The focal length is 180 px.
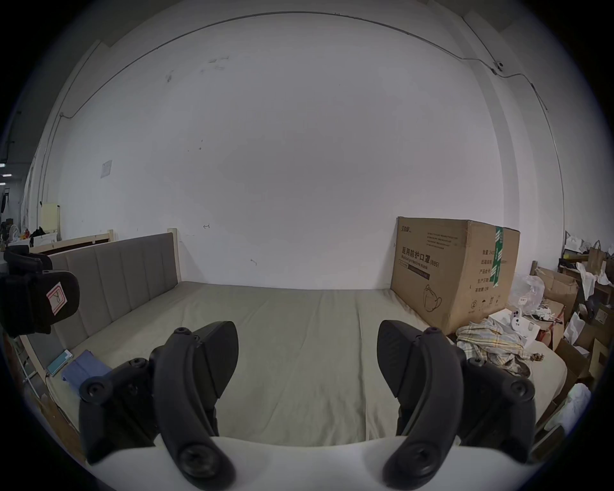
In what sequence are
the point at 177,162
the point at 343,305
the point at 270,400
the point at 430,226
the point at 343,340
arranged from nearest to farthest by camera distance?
the point at 270,400, the point at 343,340, the point at 430,226, the point at 343,305, the point at 177,162

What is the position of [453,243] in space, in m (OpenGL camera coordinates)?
(0.601, 0.009, -0.591)

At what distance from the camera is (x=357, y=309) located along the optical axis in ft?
2.827

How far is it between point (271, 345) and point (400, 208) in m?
1.082

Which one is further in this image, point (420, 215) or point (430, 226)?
point (420, 215)

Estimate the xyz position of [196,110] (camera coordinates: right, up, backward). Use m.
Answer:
(-0.819, 1.008, -0.934)

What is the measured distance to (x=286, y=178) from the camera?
3.432ft

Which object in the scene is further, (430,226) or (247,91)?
(247,91)

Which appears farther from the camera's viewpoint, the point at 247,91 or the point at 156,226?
the point at 156,226

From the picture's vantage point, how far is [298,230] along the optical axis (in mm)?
1095

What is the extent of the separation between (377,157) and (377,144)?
9.9cm

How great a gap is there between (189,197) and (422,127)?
1731 millimetres

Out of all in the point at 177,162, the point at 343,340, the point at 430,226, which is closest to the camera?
the point at 343,340

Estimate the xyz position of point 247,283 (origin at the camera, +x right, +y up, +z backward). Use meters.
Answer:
(-0.390, -0.246, -1.134)

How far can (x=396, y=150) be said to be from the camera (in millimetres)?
1016

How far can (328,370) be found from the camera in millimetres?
462

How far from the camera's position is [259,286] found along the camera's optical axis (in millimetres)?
1130

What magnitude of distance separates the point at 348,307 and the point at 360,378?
0.474 meters

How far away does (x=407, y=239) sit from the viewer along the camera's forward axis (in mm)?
983

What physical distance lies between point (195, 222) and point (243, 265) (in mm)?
451

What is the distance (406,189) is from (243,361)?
1.272 metres

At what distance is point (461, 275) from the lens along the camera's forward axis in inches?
21.03

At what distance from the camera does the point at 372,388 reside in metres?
0.378
